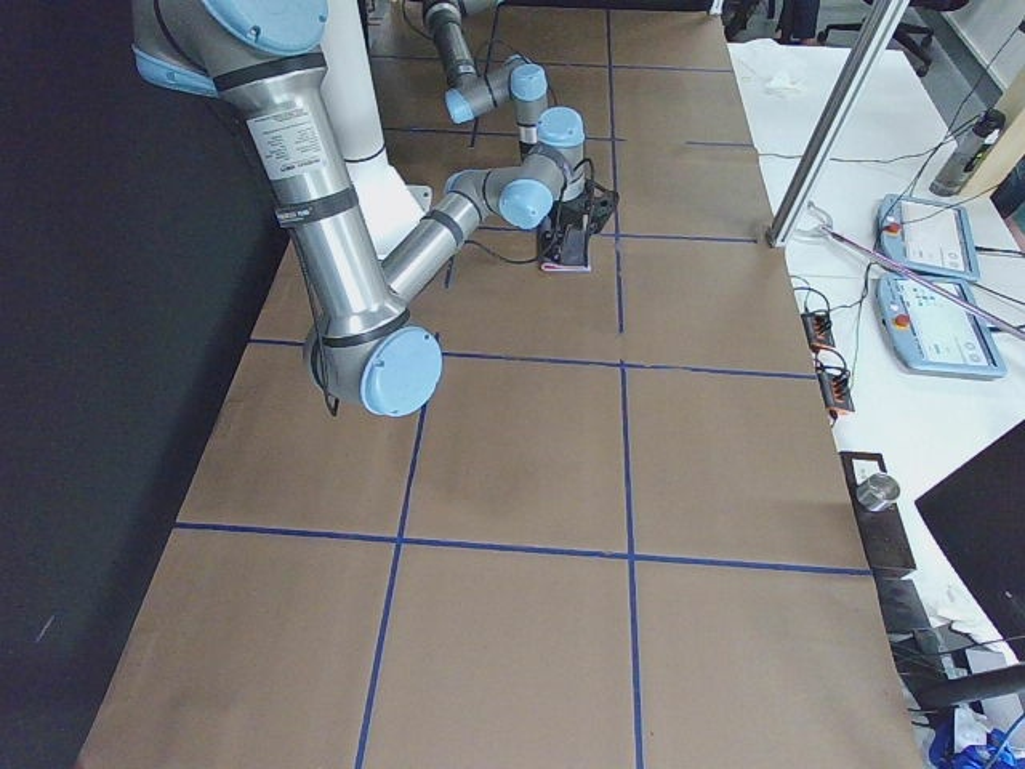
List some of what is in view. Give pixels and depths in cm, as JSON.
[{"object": "metal cup", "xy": [875, 492], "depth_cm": 107.8}, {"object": "aluminium frame post", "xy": [830, 135], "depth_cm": 118.6}, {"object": "black monitor", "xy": [976, 513], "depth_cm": 88.4}, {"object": "dark water bottle", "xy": [985, 130], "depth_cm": 157.2}]
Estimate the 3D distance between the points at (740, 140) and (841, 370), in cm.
77.7
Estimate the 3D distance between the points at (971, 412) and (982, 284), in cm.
42.1
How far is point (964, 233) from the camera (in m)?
1.593
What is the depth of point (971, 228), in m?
1.608
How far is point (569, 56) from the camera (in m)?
1.964
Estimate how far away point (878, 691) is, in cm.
88.8
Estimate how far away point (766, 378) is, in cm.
121.7
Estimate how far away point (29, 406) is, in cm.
80.3
